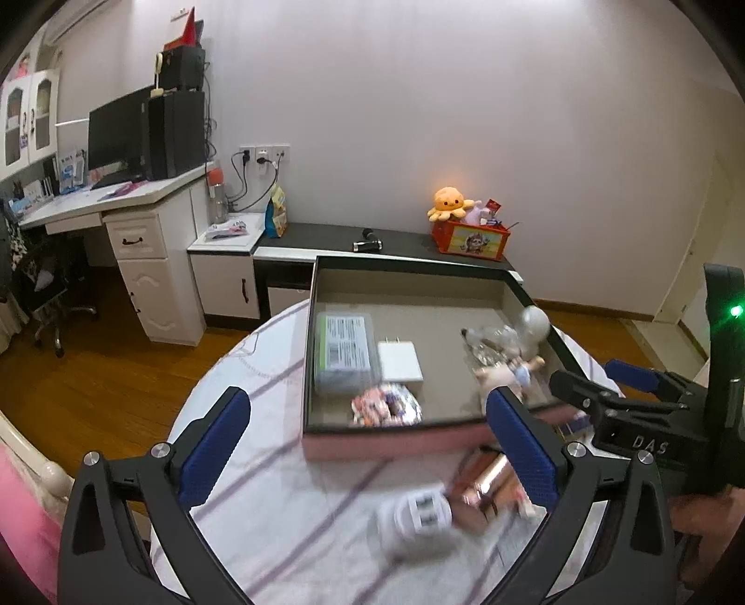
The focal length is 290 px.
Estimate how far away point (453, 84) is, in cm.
97.4
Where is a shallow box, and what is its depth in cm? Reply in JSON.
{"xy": [419, 272], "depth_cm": 38.4}
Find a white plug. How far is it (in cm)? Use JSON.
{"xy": [416, 514], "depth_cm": 13.9}
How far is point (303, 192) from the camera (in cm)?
128.7
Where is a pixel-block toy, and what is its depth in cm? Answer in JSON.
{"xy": [386, 407], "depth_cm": 22.9}
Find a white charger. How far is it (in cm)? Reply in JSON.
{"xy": [400, 360], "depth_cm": 27.5}
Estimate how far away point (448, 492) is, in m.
0.181
